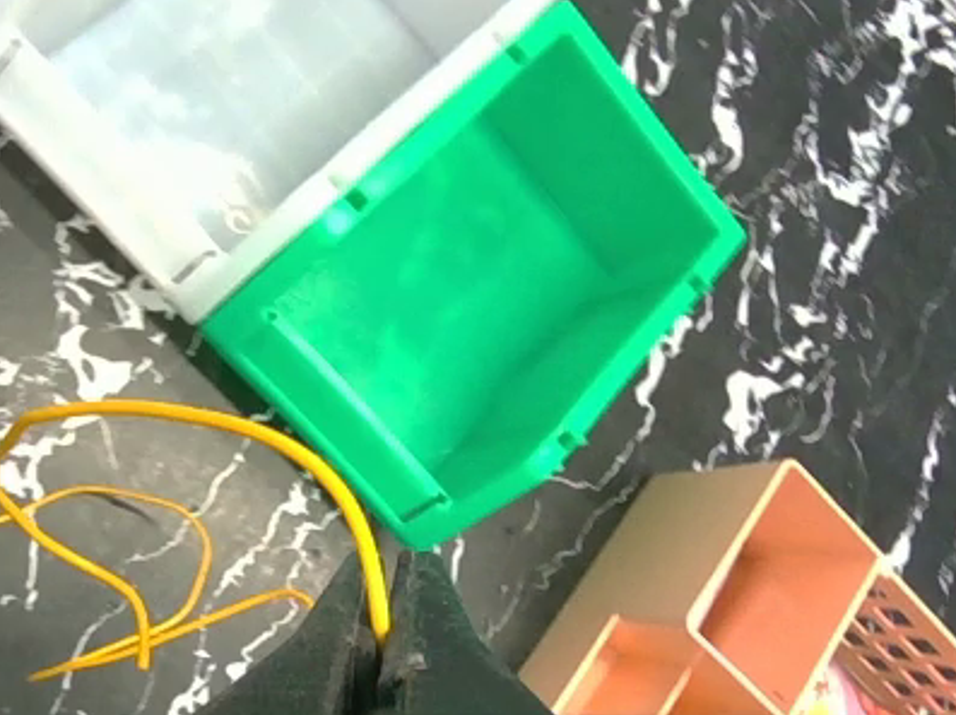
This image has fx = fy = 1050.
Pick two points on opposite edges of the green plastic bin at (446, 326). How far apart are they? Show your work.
Physical size ≈ 12.1 cm
Edges: (380, 162), (606, 408)
Size in the image = √((606 - 380)² + (408 - 162)²) = 334 px
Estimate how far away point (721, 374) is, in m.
0.511
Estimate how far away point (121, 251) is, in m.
0.371
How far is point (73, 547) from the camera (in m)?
0.380
